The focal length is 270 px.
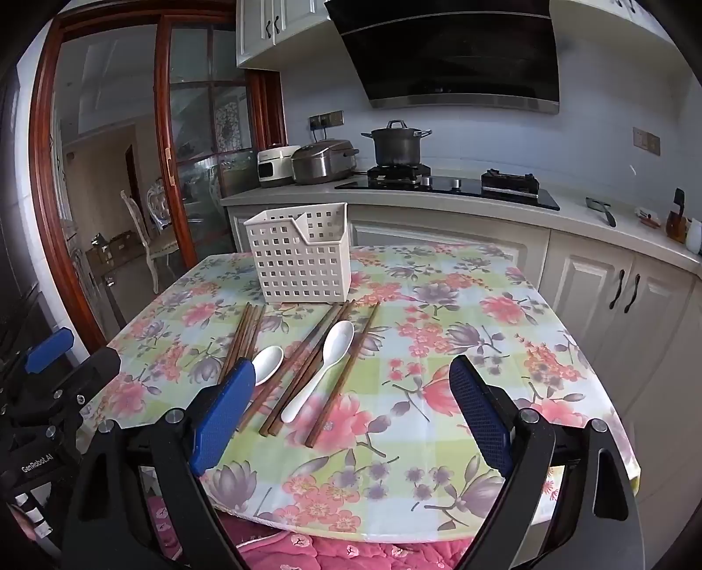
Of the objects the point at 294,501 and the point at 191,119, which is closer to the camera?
the point at 294,501

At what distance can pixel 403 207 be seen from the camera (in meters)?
0.819

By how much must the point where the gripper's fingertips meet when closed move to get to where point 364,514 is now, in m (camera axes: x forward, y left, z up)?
(0.032, -0.008, -0.143)

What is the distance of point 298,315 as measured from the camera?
42.0 centimetres

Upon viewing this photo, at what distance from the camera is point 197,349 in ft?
1.171

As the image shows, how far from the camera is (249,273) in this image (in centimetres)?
58.8

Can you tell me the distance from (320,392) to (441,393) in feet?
0.434

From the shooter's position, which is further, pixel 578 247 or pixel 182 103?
pixel 182 103

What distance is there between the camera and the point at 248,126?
1.510 metres

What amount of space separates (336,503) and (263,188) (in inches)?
61.98

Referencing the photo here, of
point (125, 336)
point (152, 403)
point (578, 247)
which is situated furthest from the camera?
point (578, 247)

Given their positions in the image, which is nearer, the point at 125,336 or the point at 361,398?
the point at 361,398

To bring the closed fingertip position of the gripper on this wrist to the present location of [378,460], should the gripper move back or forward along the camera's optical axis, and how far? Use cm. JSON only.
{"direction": "forward", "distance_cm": 7.7}

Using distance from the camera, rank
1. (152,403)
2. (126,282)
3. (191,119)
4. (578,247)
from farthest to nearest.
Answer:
(126,282)
(191,119)
(578,247)
(152,403)

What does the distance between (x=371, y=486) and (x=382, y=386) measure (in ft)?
0.385

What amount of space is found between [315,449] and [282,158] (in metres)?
1.423

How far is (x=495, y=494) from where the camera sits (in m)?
0.155

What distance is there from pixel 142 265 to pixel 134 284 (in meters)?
0.776

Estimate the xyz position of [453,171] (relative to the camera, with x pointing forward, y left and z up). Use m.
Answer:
(1.178, -0.493, 0.584)

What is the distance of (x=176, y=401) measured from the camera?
0.876 ft

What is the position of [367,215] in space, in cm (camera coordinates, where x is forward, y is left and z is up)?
(90.5, -5.2, 25.7)

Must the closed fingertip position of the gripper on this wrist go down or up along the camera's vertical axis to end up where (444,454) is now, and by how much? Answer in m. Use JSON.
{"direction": "down", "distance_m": 0.112}

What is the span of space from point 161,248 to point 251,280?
2257 millimetres

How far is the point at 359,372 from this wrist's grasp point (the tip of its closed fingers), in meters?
0.187

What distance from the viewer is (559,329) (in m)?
0.322

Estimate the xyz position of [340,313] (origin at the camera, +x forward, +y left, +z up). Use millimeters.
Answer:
(403, 19, -35)

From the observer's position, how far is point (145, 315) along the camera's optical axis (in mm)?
460
